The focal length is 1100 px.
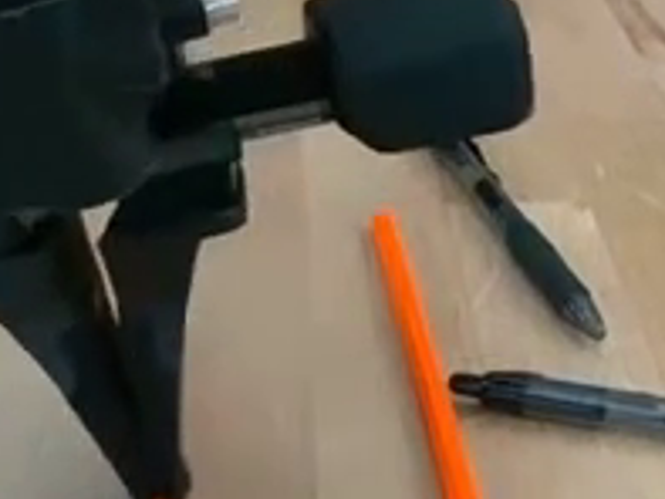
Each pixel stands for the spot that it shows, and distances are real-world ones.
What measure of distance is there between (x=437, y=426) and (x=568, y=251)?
100 mm

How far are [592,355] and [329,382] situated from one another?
0.074 m

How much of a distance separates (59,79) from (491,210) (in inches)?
8.69

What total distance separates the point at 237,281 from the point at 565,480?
0.403ft

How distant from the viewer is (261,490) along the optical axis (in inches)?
10.31

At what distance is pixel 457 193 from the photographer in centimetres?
38.1

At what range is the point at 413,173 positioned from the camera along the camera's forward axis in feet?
1.291

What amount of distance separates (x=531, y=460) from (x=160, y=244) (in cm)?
10.7

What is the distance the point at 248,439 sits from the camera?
0.278 metres

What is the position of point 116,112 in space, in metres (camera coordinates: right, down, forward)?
(-0.034, -0.021, 0.173)

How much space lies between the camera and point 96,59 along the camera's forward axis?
16.9 centimetres

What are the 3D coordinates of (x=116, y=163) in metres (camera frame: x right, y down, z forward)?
(-0.034, -0.013, 0.175)

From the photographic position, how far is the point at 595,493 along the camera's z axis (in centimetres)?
25.9

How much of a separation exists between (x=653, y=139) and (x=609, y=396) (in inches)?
6.31

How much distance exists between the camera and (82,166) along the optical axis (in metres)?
0.173

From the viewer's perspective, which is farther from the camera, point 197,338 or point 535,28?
point 535,28

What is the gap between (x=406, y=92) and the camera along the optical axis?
0.215 meters

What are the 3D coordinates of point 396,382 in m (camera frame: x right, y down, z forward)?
(0.017, 0.037, 0.296)

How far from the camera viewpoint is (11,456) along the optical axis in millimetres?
273
